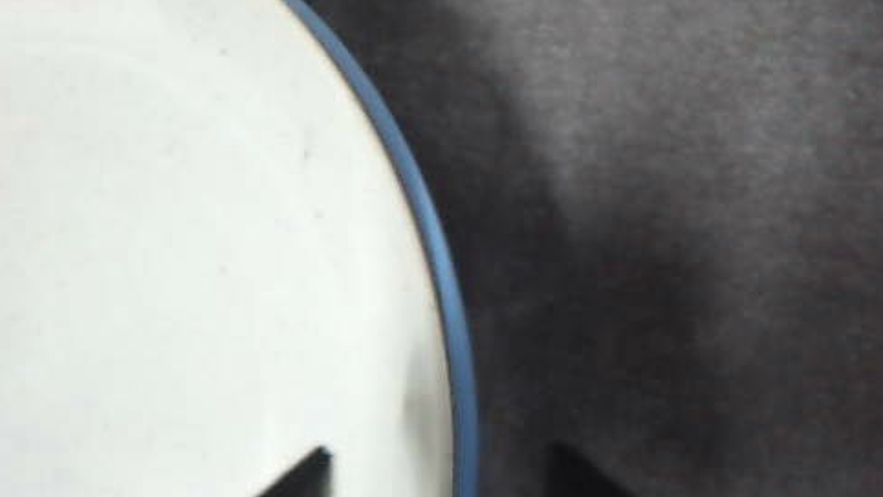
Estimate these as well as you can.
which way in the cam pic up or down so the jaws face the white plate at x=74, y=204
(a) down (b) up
b
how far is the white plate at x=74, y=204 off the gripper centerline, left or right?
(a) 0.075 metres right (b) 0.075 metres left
b
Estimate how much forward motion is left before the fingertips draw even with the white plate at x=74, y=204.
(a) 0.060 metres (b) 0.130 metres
a
